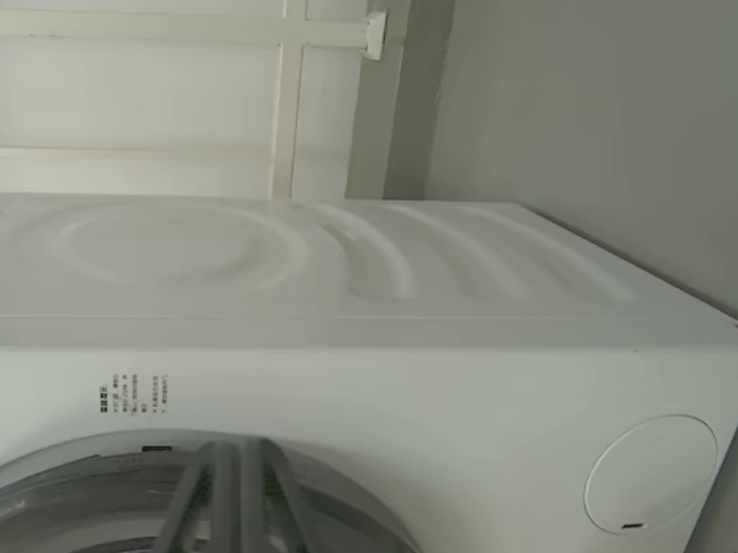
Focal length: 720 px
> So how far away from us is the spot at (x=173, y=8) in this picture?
around 111.2 centimetres
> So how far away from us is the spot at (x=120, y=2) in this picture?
around 109.1 centimetres
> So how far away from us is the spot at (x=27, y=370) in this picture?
around 40.1 centimetres
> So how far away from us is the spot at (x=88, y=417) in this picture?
around 41.5 centimetres
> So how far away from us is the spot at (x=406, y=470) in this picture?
around 47.9 centimetres
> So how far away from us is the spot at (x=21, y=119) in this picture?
around 111.2 centimetres
